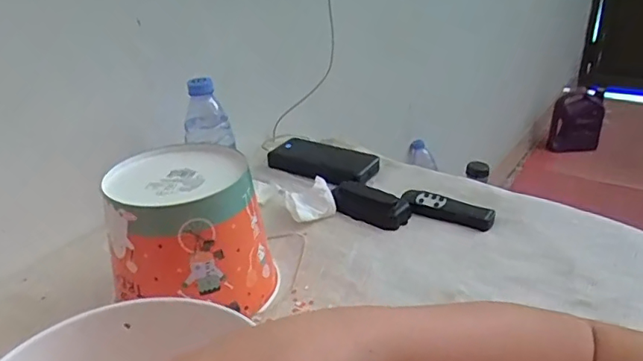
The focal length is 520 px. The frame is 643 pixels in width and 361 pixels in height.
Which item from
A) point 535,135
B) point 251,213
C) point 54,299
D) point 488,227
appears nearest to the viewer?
point 251,213

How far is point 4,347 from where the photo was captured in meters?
0.48

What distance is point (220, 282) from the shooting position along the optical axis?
1.530 ft

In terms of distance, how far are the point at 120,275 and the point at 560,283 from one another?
421mm

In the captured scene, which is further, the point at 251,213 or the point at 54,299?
the point at 54,299

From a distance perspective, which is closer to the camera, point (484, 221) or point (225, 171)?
point (225, 171)

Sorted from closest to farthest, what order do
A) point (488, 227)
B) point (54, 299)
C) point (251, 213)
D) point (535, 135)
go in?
point (251, 213), point (54, 299), point (488, 227), point (535, 135)

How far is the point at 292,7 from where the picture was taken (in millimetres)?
973

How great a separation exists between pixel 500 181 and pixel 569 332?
2.34 m

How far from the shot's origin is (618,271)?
0.54 meters

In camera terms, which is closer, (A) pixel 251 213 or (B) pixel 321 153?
(A) pixel 251 213

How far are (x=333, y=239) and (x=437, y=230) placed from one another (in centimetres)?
12.4

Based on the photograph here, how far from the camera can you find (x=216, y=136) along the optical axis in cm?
70.7

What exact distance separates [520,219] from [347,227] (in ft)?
0.68

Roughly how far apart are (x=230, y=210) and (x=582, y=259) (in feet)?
1.21

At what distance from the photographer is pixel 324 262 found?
0.58 meters

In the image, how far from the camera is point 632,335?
0.32 meters

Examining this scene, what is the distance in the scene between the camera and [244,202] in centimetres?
47.7

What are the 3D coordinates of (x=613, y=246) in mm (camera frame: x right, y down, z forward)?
(322, 73, 579)

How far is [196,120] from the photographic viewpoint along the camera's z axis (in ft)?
2.27

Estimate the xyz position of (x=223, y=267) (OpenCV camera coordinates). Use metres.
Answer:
(-0.087, 0.077, 0.464)

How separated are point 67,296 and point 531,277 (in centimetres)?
48.0

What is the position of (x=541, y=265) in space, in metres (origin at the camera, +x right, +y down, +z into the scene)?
(0.229, 0.088, 0.548)
